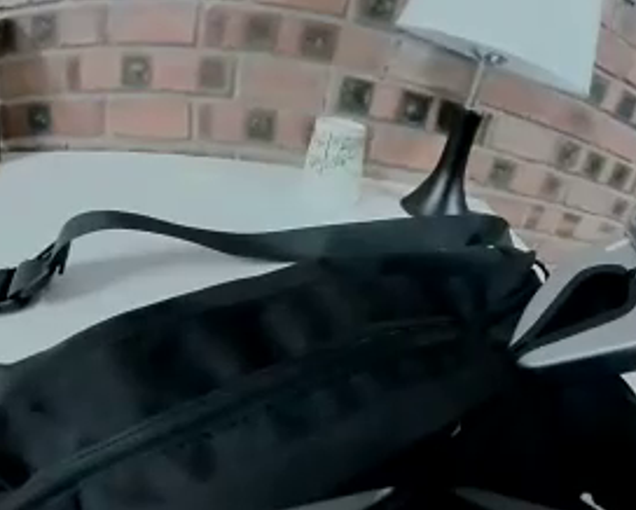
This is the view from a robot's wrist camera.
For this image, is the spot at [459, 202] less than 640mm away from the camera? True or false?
true
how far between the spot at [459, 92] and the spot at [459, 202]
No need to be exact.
about 173mm
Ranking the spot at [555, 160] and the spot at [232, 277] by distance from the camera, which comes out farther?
the spot at [555, 160]
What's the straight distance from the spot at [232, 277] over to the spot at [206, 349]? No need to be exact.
about 132mm
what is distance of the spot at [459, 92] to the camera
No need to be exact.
about 461mm
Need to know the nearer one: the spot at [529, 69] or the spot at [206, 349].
the spot at [206, 349]
